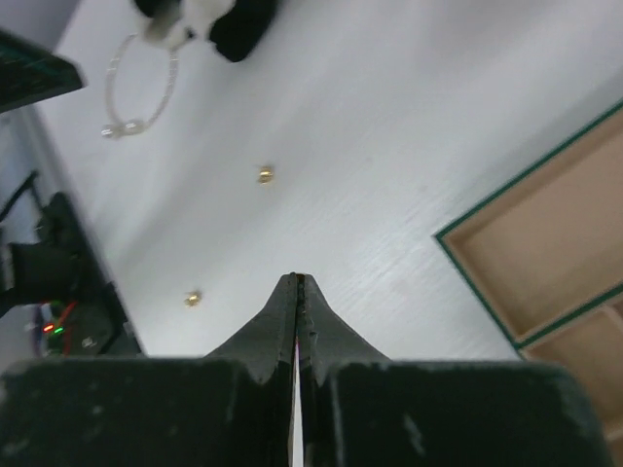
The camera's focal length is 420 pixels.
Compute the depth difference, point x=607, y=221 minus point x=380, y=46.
-7.7 centimeters

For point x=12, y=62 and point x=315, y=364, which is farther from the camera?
point x=12, y=62

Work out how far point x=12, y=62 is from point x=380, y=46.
20.9 centimeters

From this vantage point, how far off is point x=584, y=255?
20.6 centimeters

